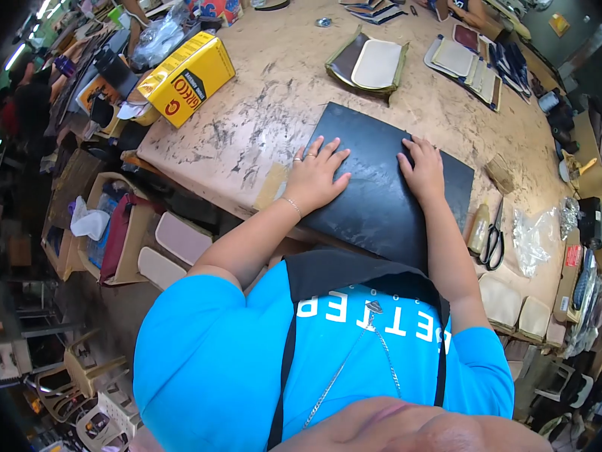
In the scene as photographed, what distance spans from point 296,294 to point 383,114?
47.5cm

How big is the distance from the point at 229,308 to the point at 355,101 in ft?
1.744

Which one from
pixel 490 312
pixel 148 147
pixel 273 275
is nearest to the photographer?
pixel 273 275

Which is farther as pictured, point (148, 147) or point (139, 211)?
point (139, 211)

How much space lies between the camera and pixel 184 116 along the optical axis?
0.509 metres

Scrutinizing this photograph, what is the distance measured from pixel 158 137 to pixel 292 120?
0.385m

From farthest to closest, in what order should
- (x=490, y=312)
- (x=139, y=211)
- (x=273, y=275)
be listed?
(x=139, y=211)
(x=490, y=312)
(x=273, y=275)

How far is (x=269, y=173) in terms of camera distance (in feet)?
1.641

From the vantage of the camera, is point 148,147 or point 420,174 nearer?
point 420,174

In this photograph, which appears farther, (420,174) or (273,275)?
(420,174)

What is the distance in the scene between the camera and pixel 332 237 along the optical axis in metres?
0.467

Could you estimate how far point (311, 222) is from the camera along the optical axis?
1.526 feet

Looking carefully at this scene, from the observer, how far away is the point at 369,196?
1.515 ft

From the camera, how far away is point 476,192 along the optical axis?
463 millimetres

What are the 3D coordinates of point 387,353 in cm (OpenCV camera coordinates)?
(8.9, 13.4, 20.4)

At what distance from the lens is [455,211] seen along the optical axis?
0.443 m

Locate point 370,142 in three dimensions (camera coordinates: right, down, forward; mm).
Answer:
(152, -184, 472)

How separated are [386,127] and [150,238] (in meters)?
0.805

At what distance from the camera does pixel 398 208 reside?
453 millimetres

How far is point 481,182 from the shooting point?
46.5 cm

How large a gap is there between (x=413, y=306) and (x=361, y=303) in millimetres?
70

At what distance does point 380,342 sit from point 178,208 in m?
1.258

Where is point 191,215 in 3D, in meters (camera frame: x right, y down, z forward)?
(-0.612, -0.055, 1.187)
